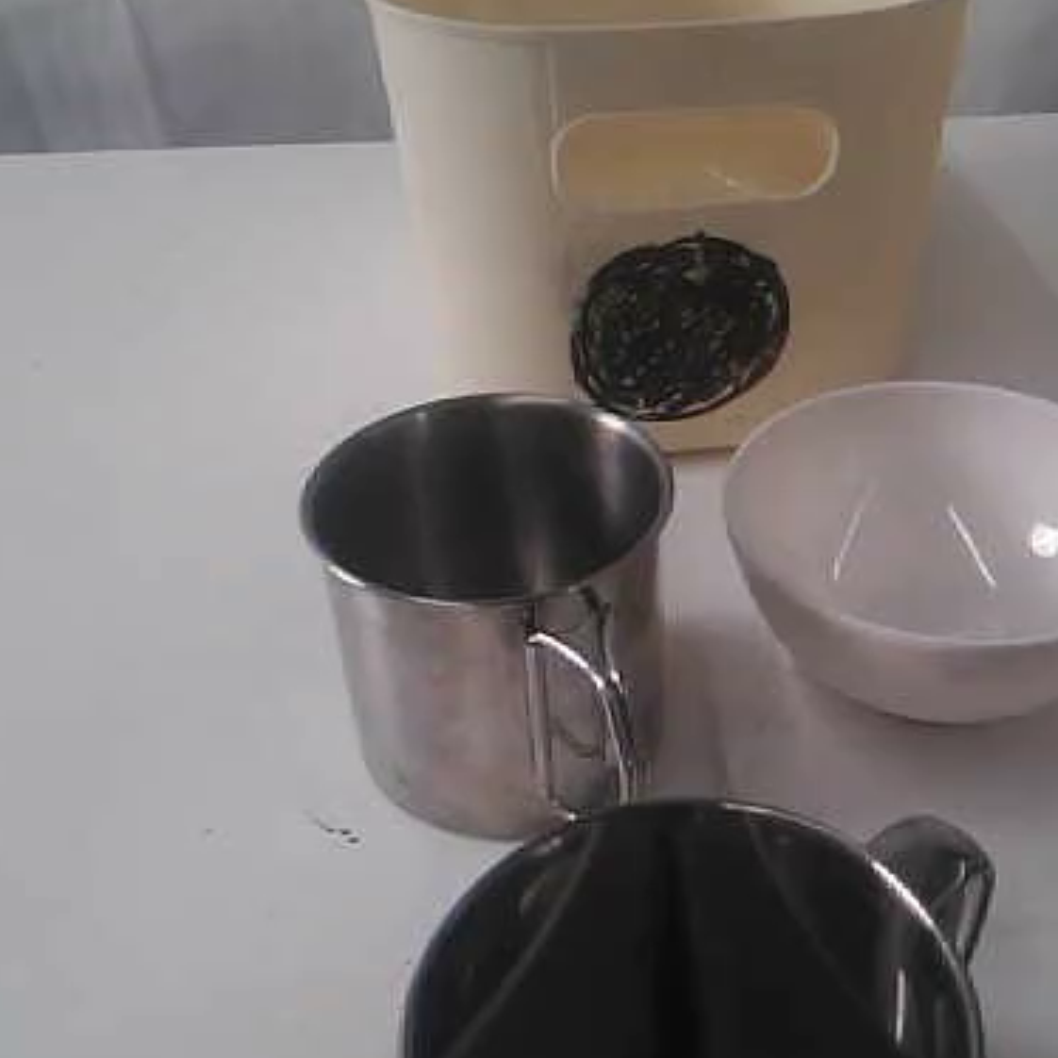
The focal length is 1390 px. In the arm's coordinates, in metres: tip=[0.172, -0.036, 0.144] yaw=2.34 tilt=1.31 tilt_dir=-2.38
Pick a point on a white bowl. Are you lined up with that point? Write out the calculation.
White bowl: pixel (957, 553)
Spot straight below the gripper: below the picture
Error right in the picture ≈ 0.091 m
Error up in the picture ≈ 0.248 m
Picture right, in the arm's axes = (cos(yaw), sin(yaw)) = (cos(2.34), sin(2.34)) = (-0.696, 0.718)
Picture up, in the arm's axes = (-sin(yaw), cos(yaw)) = (-0.718, -0.696)
Move = error right * picture right + error up * picture up = 0.091 * (-0.696, 0.718) + 0.248 * (-0.718, -0.696) = (-0.241, -0.107) m
Goal = tip + move = (0.172, -0.036) + (-0.241, -0.107) = (-0.069, -0.143) m
Length of the move = sqrt((-0.241)^2 + (-0.107)^2) = 0.264 m
Lined up (within 0.02 m)? 0.264 >= 0.02, so no
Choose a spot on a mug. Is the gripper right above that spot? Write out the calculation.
Mug: pixel (485, 530)
Spot straight below the gripper: below the picture
Error right in the picture ≈ -0.042 m
Error up in the picture ≈ 0.211 m
Picture right, in the arm's axes = (cos(yaw), sin(yaw)) = (cos(2.34), sin(2.34)) = (-0.696, 0.718)
Picture up, in the arm's axes = (-sin(yaw), cos(yaw)) = (-0.718, -0.696)
Move = error right * picture right + error up * picture up = -0.042 * (-0.696, 0.718) + 0.211 * (-0.718, -0.696) = (-0.122, -0.177) m
Goal = tip + move = (0.172, -0.036) + (-0.122, -0.177) = (0.050, -0.213) m
Length of the move = sqrt((-0.122)^2 + (-0.177)^2) = 0.215 m
Lined up (within 0.02 m)? 0.215 >= 0.02, so no
